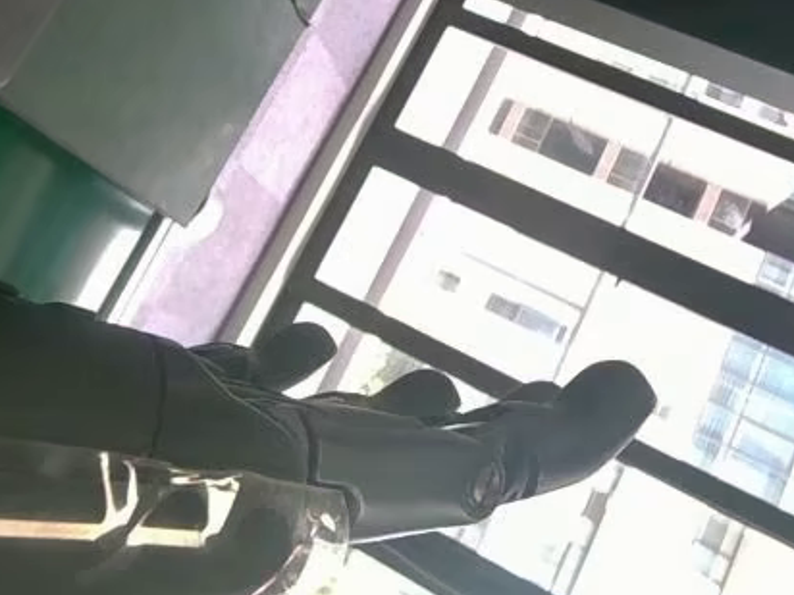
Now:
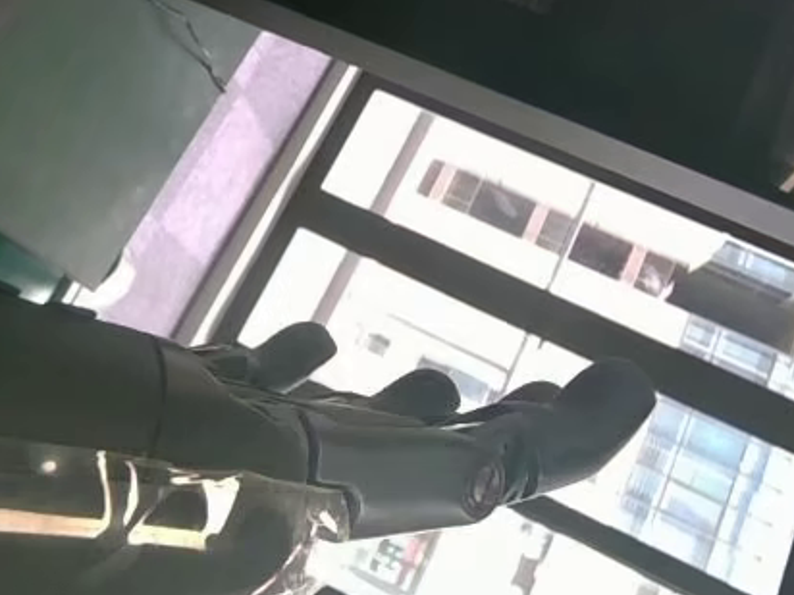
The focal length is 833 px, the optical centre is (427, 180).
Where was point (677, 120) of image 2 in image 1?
out of view
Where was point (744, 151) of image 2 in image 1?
out of view
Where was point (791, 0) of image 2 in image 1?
out of view
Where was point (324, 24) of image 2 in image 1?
out of view
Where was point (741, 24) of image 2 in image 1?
out of view
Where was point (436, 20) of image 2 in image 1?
out of view
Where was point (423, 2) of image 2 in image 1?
out of view
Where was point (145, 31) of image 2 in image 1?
out of view
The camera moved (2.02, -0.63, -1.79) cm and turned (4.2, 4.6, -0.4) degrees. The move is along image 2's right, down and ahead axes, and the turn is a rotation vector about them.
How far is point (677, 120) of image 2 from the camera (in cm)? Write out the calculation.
In image 1: out of view, so can't triangulate
Depth by eye ≈ 37.9 cm
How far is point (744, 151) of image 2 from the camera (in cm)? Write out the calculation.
In image 1: out of view, so can't triangulate
Depth by eye ≈ 37.2 cm
